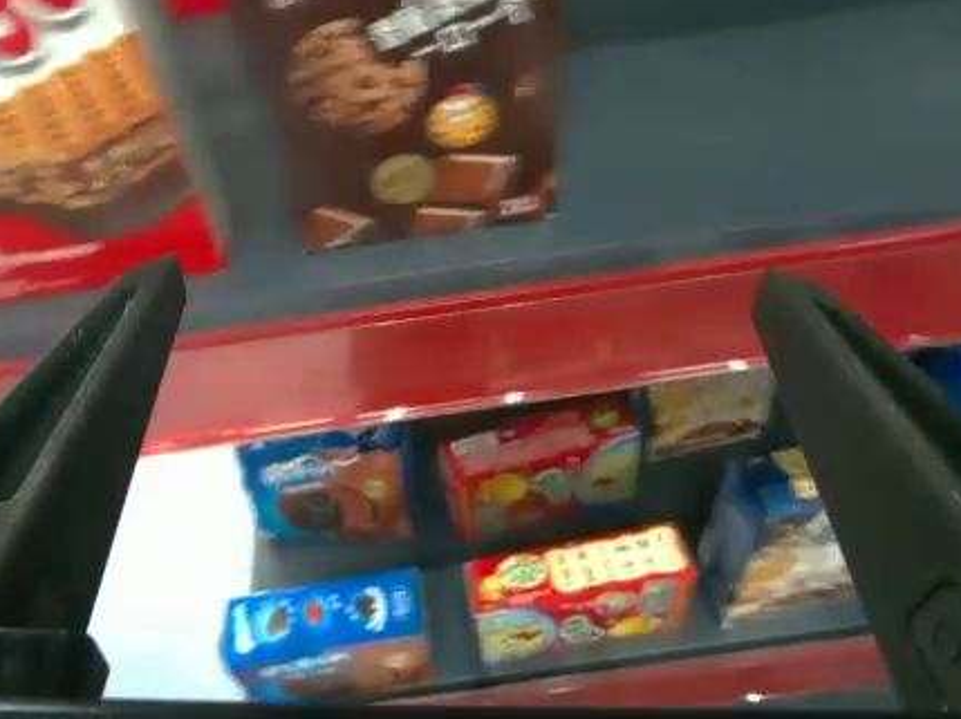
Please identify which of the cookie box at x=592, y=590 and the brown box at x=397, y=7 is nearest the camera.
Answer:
The brown box
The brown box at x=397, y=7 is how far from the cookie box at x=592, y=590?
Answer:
41.2 cm
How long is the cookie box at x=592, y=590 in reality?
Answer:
15.3 cm
